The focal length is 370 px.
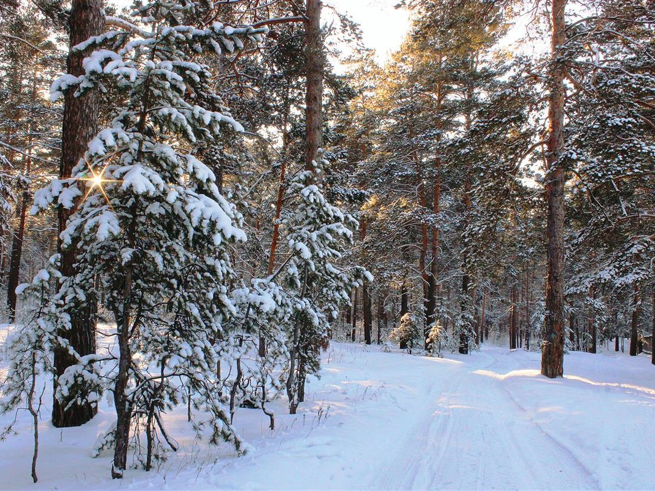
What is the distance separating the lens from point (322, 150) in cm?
795

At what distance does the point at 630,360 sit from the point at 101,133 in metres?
22.4

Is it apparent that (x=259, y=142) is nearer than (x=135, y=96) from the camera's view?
No

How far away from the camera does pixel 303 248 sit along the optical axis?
5875mm

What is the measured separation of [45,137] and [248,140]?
736 cm

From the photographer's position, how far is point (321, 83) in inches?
308

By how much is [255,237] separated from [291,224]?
585cm

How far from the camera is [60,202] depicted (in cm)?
349

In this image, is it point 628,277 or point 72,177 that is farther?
point 628,277

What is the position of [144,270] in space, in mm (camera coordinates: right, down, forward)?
(-1957, 266, 3931)

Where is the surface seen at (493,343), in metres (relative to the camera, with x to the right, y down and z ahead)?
(21.75, 12.86, 48.34)

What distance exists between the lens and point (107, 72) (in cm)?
346

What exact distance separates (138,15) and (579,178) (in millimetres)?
11255

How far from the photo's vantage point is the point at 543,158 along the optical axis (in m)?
11.1

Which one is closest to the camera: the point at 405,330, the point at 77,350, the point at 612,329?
the point at 77,350

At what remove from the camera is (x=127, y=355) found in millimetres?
3847

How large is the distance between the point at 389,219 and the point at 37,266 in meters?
45.6

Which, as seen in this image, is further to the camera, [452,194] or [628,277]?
[452,194]

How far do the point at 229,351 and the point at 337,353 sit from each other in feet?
36.4

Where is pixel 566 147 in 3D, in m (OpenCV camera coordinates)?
(6.67, -2.73, 10.27)

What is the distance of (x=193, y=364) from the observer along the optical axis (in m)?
4.03

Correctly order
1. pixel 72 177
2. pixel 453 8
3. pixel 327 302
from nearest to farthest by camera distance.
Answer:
1. pixel 72 177
2. pixel 327 302
3. pixel 453 8

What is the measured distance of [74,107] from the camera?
224 inches
